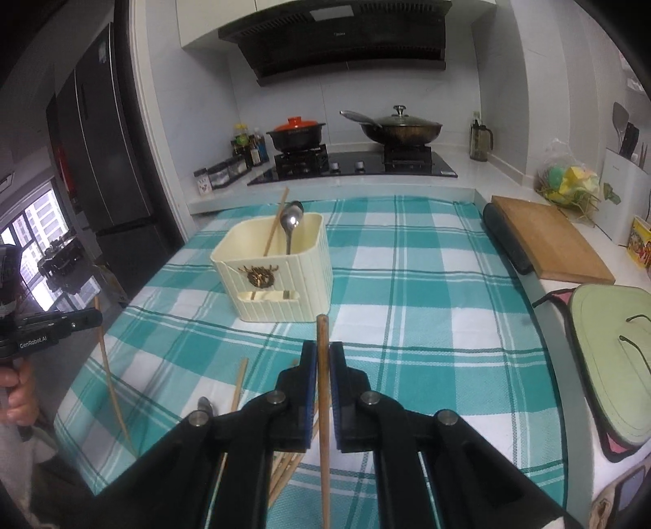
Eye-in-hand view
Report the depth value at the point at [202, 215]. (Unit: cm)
about 88.0 centimeters
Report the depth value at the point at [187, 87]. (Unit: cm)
about 68.4 centimeters
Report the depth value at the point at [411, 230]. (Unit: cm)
about 53.4 centimeters
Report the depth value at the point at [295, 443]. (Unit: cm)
about 6.2 centimeters
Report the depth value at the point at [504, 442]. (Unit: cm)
about 17.4 centimeters
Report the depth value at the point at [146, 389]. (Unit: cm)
about 29.8 centimeters
